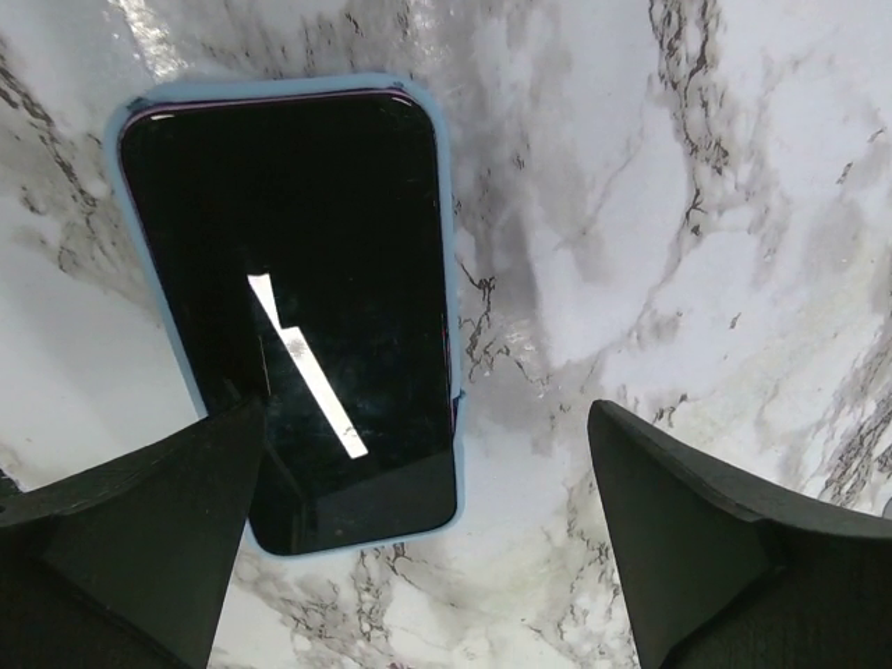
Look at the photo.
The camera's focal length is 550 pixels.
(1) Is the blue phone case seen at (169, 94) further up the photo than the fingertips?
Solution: yes
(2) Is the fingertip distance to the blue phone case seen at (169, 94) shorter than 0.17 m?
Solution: yes
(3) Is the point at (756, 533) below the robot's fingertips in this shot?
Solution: yes
